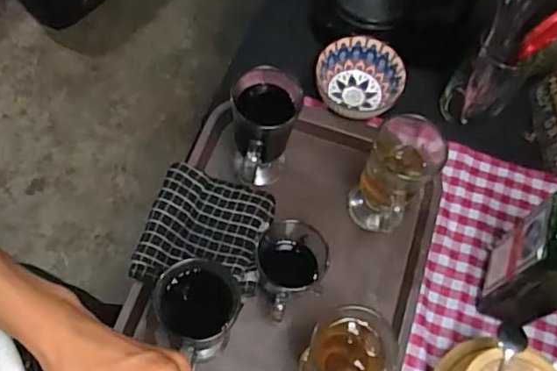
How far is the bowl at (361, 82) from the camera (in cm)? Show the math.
Edges: (314, 76), (406, 76)
True span ≈ 11.7 cm
Span in pixels = 406 − 314 = 92 px
Focal length ≈ 550 px
Depth = focal length × true span ÷ span in pixels = 550 × 11.7 ÷ 92 = 69.9 cm
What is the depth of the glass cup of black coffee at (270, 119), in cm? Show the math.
Edges: (278, 68), (240, 181)
True span ≈ 13.5 cm
Span in pixels = √((278 − 240)² + (181 − 68)²) = 119 px
Depth = focal length × true span ÷ span in pixels = 550 × 13.5 ÷ 119 = 62.4 cm
